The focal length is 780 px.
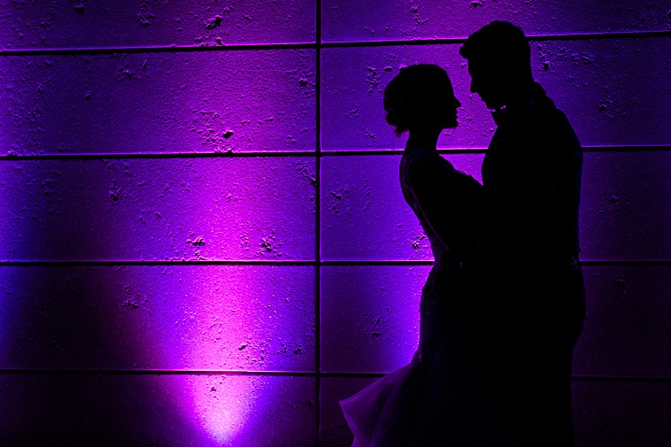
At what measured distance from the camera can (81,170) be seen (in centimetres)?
381

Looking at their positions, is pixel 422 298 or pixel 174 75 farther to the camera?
pixel 174 75

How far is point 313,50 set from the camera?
374 centimetres

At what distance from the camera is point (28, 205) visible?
381 cm

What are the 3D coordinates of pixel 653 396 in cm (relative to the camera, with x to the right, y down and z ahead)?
(143, 77, 361)

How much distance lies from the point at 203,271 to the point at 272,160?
0.63 metres

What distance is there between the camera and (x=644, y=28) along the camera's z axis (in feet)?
12.0

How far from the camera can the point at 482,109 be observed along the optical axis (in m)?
3.69

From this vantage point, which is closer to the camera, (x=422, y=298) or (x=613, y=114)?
(x=422, y=298)

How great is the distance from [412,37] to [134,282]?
1.79 meters

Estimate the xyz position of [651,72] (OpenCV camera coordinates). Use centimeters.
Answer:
(145, -70, 365)

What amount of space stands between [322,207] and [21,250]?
4.96ft

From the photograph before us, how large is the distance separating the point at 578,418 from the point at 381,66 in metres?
1.85

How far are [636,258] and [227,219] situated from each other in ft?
6.25

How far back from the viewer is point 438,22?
12.2 feet

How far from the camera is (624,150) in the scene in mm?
3656

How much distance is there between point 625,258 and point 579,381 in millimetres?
599

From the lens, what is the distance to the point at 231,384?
375cm

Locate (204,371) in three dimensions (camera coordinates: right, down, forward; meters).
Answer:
(-0.63, 0.71, 3.75)

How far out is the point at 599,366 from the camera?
3.63 metres
